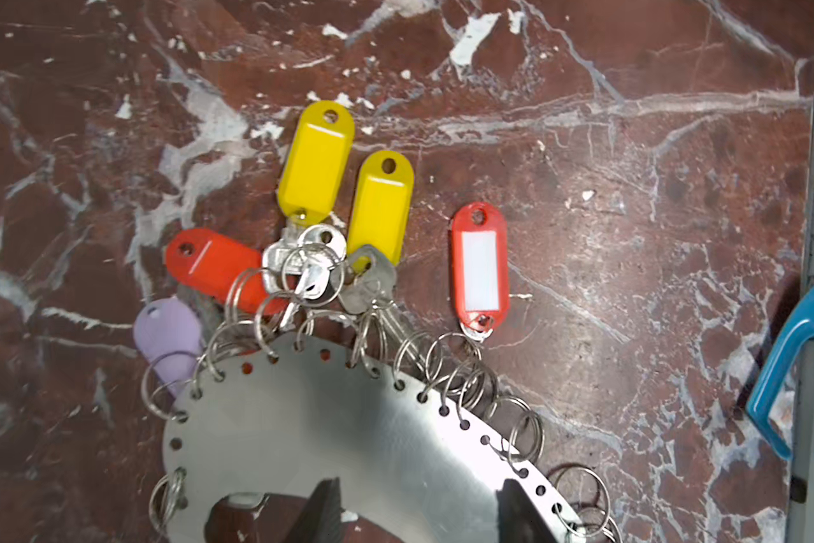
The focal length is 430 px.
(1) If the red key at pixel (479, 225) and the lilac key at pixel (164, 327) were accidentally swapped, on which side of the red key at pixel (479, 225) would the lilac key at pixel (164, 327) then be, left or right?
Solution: Right.
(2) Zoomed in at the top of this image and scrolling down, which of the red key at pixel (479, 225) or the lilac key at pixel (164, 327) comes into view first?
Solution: The red key.
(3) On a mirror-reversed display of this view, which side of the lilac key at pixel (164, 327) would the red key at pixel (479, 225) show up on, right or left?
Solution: Left.
